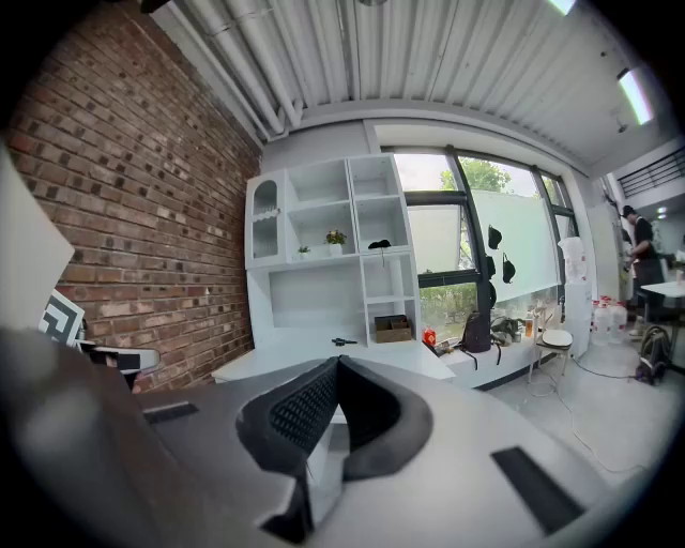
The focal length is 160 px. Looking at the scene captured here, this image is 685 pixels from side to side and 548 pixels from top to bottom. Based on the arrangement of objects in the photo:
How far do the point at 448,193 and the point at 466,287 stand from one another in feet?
3.268

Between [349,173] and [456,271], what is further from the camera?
[456,271]

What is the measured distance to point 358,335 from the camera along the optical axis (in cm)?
103.5

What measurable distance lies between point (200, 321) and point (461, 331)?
6.878 feet

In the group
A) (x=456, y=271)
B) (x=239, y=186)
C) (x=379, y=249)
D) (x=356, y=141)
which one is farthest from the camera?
(x=456, y=271)

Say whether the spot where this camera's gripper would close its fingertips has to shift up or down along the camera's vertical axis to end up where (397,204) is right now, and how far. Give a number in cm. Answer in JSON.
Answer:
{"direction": "up", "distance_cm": 48.6}

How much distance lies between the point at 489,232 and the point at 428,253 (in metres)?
0.811

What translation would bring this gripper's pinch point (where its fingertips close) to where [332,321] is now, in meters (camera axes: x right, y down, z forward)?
(-0.059, 0.275, 1.072)

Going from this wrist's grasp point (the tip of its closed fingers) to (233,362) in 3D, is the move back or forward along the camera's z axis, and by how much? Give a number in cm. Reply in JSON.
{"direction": "forward", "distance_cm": 58.4}

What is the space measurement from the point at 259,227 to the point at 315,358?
82.1cm

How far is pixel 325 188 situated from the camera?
1125 millimetres

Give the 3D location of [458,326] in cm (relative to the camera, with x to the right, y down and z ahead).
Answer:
(119.1, 50.1, 139.3)

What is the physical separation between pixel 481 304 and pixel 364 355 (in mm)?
1440

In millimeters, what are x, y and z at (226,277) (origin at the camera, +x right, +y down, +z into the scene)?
(-715, 0, 885)

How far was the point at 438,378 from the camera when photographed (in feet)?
1.458

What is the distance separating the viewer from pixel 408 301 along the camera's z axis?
0.923 meters

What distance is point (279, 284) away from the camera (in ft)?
4.052

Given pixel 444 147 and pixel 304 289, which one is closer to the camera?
pixel 304 289

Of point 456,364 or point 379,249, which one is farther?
point 456,364

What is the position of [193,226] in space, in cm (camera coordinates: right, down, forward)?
(-76.4, -26.5, 64.2)

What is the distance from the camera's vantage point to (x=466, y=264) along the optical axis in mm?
1439

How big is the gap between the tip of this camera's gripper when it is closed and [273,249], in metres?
0.901

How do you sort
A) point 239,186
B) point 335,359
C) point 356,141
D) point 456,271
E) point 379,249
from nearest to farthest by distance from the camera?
point 335,359 < point 379,249 < point 239,186 < point 356,141 < point 456,271

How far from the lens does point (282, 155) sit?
1.288 metres

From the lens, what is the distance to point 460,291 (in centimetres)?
141.0

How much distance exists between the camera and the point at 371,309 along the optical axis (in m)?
1.153

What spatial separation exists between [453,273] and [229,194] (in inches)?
77.28
